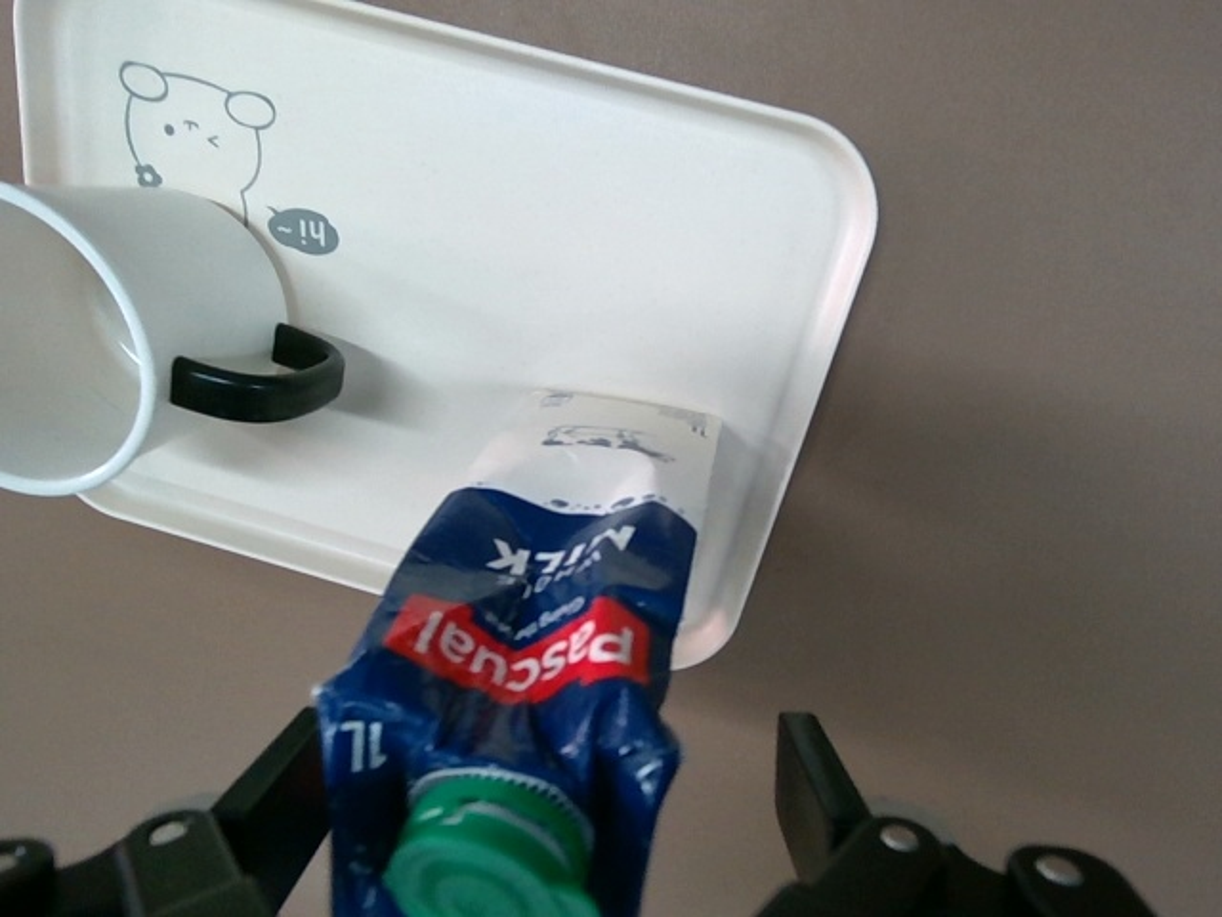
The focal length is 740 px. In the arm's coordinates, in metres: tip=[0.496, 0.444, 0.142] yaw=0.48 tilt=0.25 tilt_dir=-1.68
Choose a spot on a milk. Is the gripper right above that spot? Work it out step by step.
Milk: at (524, 669)
Spot straight below the gripper: (633, 497)
Gap right in the image ≈ -0.004 m
Gap up in the image ≈ 0.027 m (measured in the arm's xy plane; from this camera angle, the point appears below the landing spot)
Image right, in the arm's axes = (cos(yaw), sin(yaw)) = (cos(0.48), sin(0.48)) = (0.887, 0.462)
Image up, in the arm's axes = (-sin(yaw), cos(yaw)) = (-0.462, 0.887)
Move = gap right × image right + gap up × image up = -0.004 × (0.887, 0.462) + 0.027 × (-0.462, 0.887) = (-0.016, 0.022) m
New position = tip + move = (0.496, 0.444) + (-0.016, 0.022) = (0.480, 0.466) m
Distance to move = √((-0.016)² + 0.022²) = 0.027 m
Lined up (within 0.02 m)? 0.027 ≥ 0.02, so no
